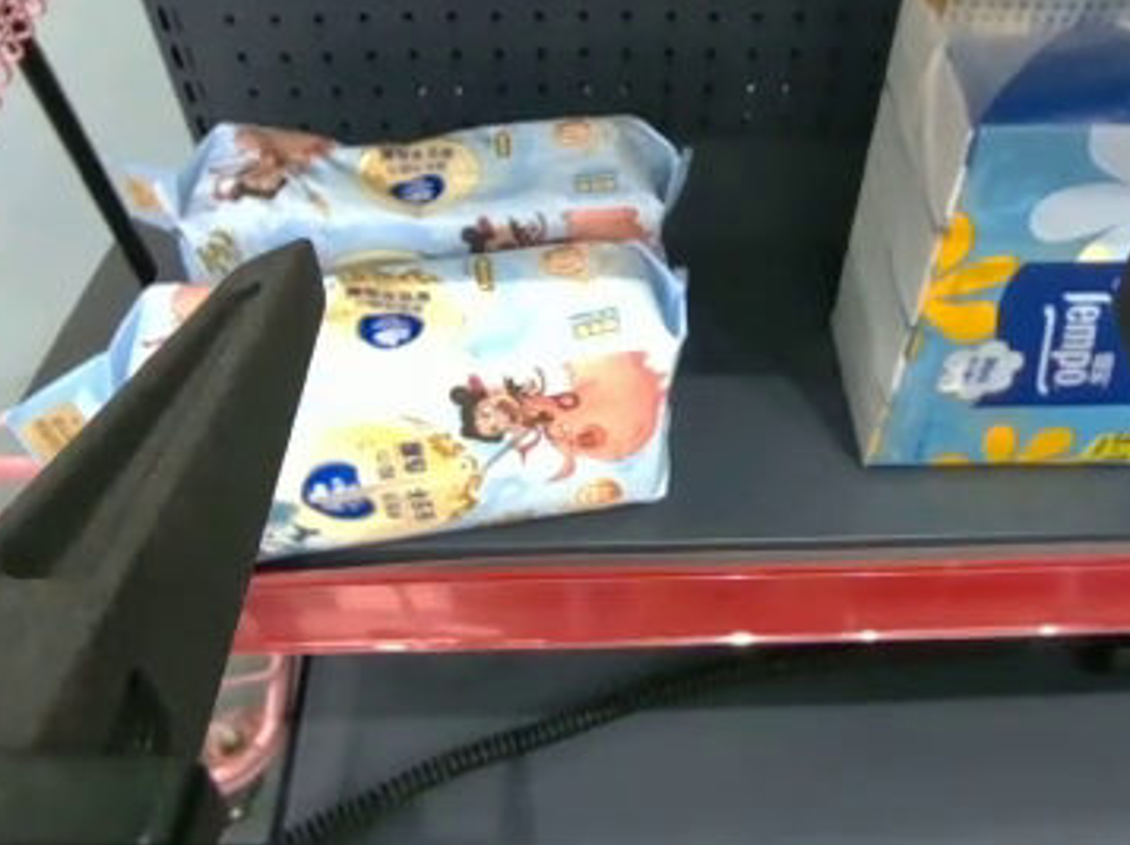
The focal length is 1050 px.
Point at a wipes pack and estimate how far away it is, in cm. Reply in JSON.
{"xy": [558, 181], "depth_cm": 45.8}
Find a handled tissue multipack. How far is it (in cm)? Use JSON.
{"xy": [1115, 106], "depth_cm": 34.9}
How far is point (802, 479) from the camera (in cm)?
47.9
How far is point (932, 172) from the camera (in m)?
0.38
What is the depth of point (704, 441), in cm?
48.8
